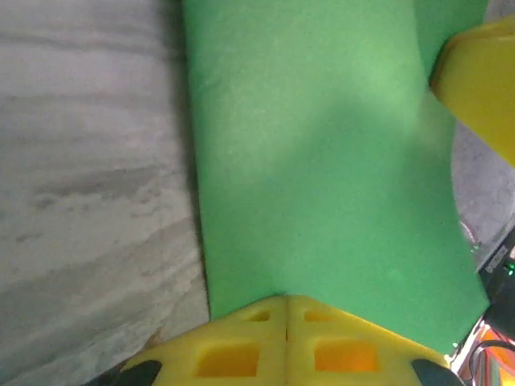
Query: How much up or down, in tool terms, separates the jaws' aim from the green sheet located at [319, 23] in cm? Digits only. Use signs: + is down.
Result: -6.5
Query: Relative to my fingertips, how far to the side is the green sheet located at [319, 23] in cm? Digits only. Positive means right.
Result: +0.5
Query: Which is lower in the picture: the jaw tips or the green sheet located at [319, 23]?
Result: the jaw tips
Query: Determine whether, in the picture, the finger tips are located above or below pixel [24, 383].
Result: above
